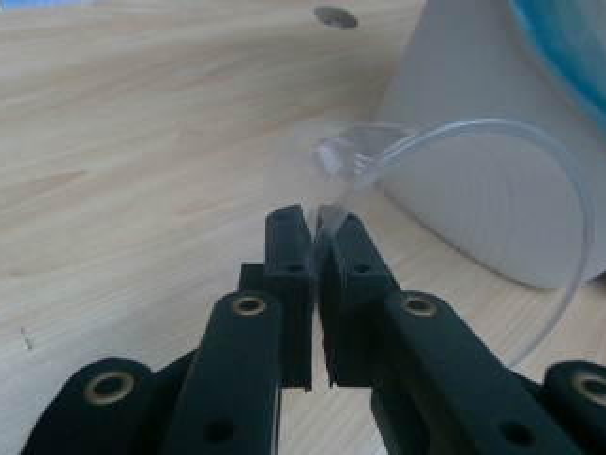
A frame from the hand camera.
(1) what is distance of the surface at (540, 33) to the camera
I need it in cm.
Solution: 18.0 cm
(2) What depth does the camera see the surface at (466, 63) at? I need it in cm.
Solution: 21.8 cm
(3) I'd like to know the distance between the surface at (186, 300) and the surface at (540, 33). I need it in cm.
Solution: 20.0 cm
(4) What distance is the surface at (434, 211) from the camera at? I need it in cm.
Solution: 27.3 cm
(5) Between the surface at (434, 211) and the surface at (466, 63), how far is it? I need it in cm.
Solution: 9.2 cm
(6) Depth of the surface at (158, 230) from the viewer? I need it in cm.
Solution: 22.5 cm
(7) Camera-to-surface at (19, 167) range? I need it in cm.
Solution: 22.4 cm
